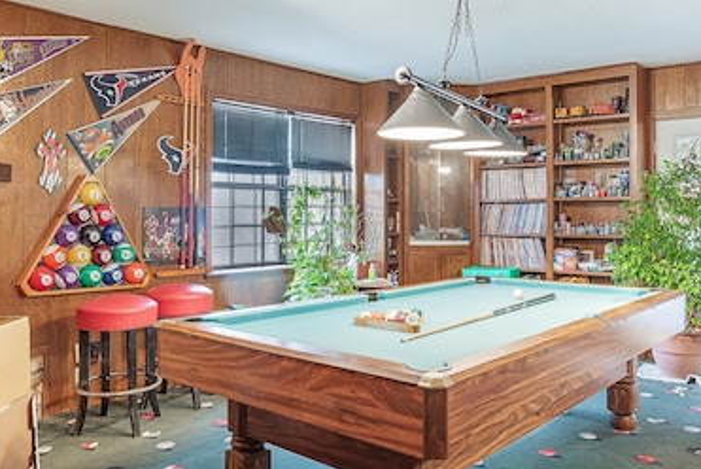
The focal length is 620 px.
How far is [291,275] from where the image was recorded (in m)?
5.17

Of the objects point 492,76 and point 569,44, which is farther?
point 492,76

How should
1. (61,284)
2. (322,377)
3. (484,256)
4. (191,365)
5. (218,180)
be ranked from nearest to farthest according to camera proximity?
1. (322,377)
2. (191,365)
3. (61,284)
4. (218,180)
5. (484,256)

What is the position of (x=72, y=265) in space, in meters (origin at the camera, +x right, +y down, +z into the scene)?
(-1.71, 0.19, 3.90)

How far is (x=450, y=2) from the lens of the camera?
3.52 m

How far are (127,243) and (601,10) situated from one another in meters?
3.31

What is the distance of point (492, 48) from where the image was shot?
4.52 meters

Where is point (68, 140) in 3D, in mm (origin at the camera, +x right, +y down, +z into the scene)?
(-1743, -584, 3896)

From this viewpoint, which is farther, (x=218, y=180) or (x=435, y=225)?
(x=435, y=225)

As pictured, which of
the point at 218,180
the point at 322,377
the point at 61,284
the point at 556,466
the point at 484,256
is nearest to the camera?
the point at 322,377

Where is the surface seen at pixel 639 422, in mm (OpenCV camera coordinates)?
(1678, 1087, 3548)

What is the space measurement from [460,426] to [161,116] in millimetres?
3353

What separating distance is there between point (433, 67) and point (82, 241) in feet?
9.88

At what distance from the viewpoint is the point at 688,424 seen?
3.50 meters

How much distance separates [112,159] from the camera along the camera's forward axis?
13.5ft

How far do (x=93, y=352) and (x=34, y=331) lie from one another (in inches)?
16.4

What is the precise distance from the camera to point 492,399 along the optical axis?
6.03 feet

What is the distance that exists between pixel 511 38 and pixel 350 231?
1993 mm

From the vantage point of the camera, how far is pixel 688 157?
15.5 feet

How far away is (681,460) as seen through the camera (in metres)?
2.99

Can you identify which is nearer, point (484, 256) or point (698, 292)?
point (698, 292)

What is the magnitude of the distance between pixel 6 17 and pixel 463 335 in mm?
3160

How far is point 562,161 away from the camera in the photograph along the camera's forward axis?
540 cm
